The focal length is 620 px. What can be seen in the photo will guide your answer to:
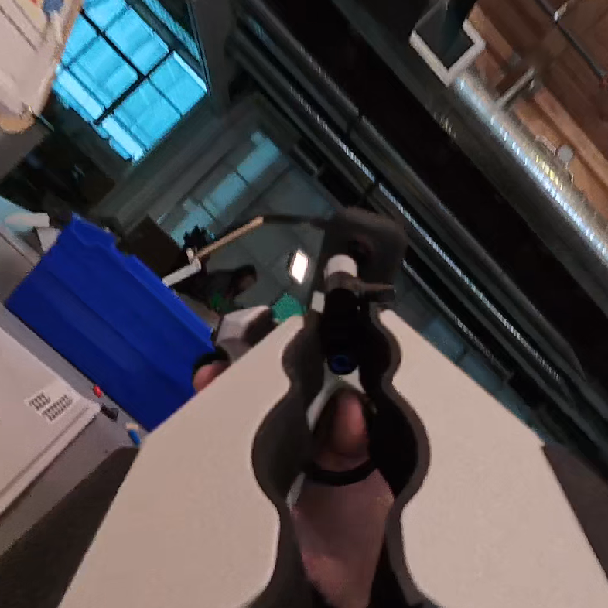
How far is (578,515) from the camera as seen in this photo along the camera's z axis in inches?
3.07

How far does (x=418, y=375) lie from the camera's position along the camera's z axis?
0.110 m

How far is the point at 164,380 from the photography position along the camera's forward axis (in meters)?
0.596

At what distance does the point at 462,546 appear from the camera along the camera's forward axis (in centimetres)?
7.4

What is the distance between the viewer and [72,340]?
591mm
